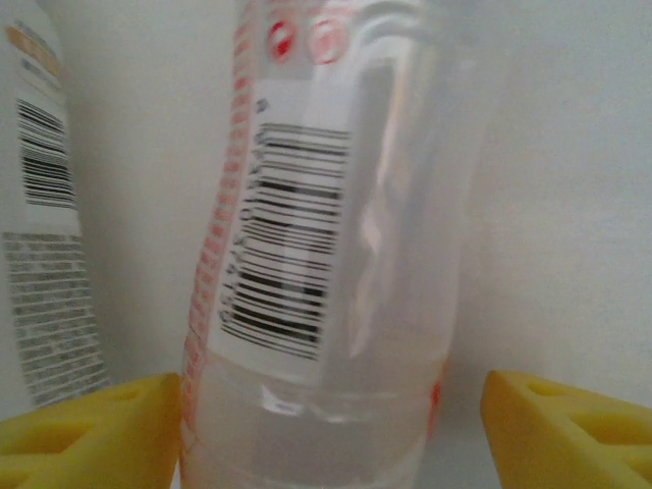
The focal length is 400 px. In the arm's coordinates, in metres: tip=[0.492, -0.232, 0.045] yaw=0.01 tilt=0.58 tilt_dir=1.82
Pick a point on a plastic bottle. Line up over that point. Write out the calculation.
Plastic bottle: pixel (324, 297)
Spot straight below the gripper: (333, 393)
Offset right in the picture ≈ 0.003 m
Offset up in the picture ≈ 0.023 m
Picture right, in the arm's axes = (cos(yaw), sin(yaw)) = (cos(0.01), sin(0.01)) = (1.000, 0.010)
Picture up, in the arm's axes = (-sin(yaw), cos(yaw)) = (-0.010, 1.000)
Move = offset right * picture right + offset up * picture up = 0.003 * (1.000, 0.010) + 0.023 * (-0.010, 1.000) = (0.003, 0.023) m
New position = tip + move = (0.492, -0.232) + (0.003, 0.023) = (0.495, -0.209) m
Length of the move = sqrt(0.003^2 + 0.023^2) = 0.023 m
Lined up before the move (within 0.02 m)? 0.023 >= 0.02, so no
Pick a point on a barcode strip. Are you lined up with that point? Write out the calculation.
Barcode strip: pixel (44, 153)
Spot straight below the gripper: (333, 393)
Offset right in the picture ≈ -0.074 m
Offset up in the picture ≈ 0.061 m
Picture right, in the arm's axes = (cos(yaw), sin(yaw)) = (cos(0.01), sin(0.01)) = (1.000, 0.010)
Picture up, in the arm's axes = (-sin(yaw), cos(yaw)) = (-0.010, 1.000)
Move = offset right * picture right + offset up * picture up = -0.074 * (1.000, 0.010) + 0.061 * (-0.010, 1.000) = (-0.075, 0.060) m
New position = tip + move = (0.492, -0.232) + (-0.075, 0.060) = (0.417, -0.172) m
Length of the move = sqrt((-0.075)^2 + 0.060^2) = 0.096 m
Lined up (within 0.02 m)? 0.096 >= 0.02, so no
